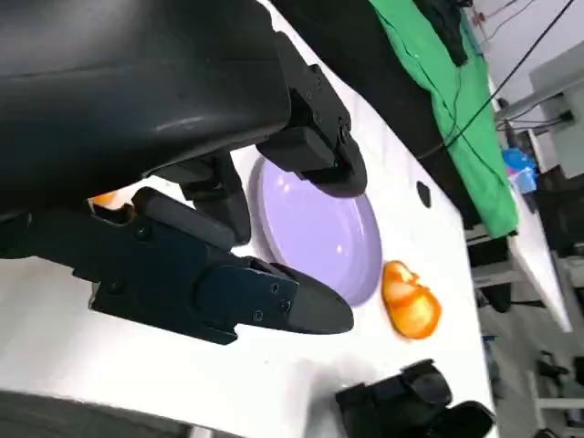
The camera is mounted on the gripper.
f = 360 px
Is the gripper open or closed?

The gripper is open.

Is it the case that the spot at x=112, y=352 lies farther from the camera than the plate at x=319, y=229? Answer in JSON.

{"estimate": false}

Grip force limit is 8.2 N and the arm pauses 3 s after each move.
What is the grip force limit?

8.2 N.

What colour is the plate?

Light purple.

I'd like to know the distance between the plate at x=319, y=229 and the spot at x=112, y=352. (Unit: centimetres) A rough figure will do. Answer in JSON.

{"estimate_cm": 25}

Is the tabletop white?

Yes, it is.

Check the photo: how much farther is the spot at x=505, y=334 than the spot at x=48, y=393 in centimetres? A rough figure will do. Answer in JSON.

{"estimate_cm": 229}

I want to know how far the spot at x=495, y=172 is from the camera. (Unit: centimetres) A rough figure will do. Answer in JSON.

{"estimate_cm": 78}

